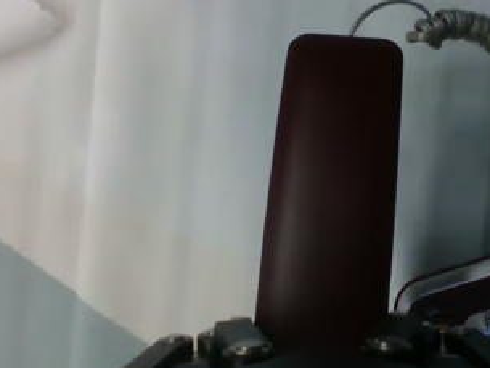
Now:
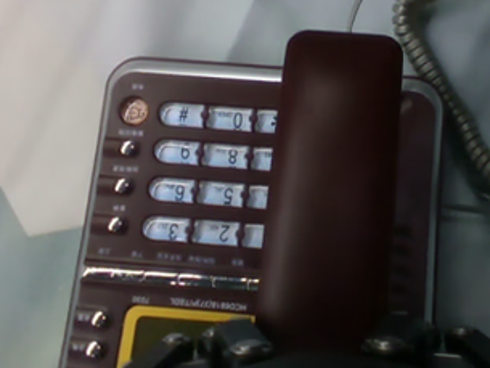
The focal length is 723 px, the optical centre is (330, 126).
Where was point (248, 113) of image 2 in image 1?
out of view
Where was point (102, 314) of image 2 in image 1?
out of view
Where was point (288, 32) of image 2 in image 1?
out of view
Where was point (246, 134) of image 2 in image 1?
out of view
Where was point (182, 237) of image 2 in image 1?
out of view
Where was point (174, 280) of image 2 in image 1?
out of view
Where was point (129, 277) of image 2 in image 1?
out of view
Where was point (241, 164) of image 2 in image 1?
out of view
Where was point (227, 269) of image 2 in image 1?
out of view
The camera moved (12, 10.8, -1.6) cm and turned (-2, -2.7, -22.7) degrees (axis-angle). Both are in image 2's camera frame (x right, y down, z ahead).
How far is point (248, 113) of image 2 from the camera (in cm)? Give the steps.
Match in image 1: out of view, so can't triangulate
Depth by eye: about 34.7 cm
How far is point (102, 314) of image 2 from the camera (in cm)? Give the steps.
Match in image 1: out of view, so can't triangulate
Depth by eye: about 32.6 cm
